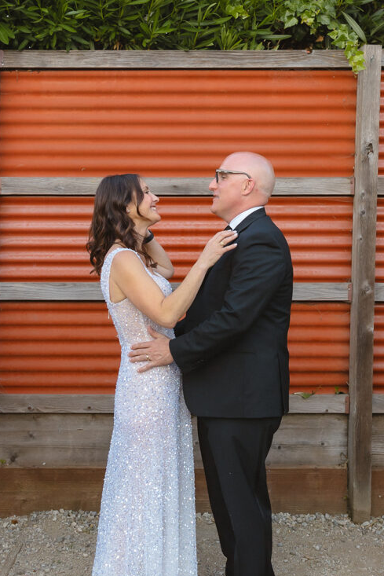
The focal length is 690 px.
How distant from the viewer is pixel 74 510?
4.52 meters

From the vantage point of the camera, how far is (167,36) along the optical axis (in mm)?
4463

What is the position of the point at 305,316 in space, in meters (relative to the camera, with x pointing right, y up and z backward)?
(0.73, -0.18, -4.45)

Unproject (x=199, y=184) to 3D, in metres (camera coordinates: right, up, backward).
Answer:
(0.05, 0.66, -4.41)

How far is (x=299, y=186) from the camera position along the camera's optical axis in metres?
4.40

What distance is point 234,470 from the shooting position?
10.2ft

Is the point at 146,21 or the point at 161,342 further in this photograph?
the point at 146,21

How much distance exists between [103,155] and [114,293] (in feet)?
5.35

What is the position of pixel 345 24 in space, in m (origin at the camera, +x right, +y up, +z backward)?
(0.96, 1.65, -4.32)

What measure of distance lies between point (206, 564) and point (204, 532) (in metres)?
0.41

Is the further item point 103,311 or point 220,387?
point 103,311

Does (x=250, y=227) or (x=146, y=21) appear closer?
(x=250, y=227)

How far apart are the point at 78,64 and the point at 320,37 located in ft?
5.12

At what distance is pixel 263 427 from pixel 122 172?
2.03 m

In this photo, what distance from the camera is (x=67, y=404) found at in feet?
14.7

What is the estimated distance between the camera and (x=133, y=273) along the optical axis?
299cm

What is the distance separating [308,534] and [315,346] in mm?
1169

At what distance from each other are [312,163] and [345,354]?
4.11 feet

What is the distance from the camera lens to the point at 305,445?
451cm

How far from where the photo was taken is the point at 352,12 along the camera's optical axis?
14.5ft

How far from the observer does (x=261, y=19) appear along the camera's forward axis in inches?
174
